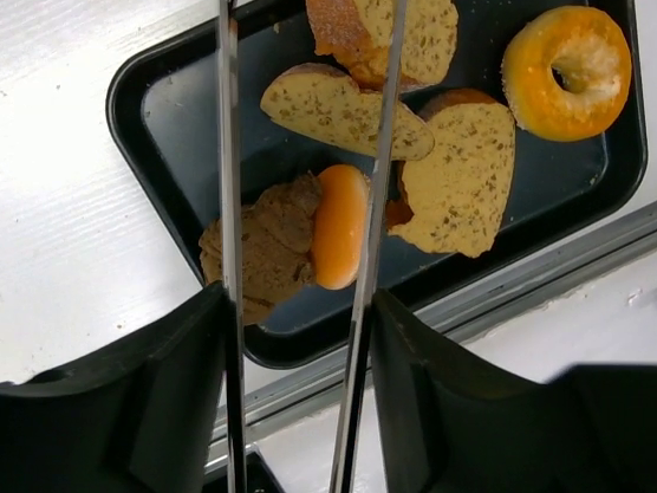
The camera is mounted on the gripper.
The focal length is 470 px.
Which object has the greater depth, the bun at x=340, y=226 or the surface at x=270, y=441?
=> The surface at x=270, y=441
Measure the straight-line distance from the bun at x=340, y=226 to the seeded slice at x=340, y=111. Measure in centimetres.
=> 7.0 cm
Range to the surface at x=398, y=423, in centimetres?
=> 9.9 cm
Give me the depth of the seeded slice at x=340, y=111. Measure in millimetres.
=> 273 mm
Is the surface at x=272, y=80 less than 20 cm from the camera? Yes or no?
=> No
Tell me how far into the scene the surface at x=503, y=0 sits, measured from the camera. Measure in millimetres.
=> 309 mm
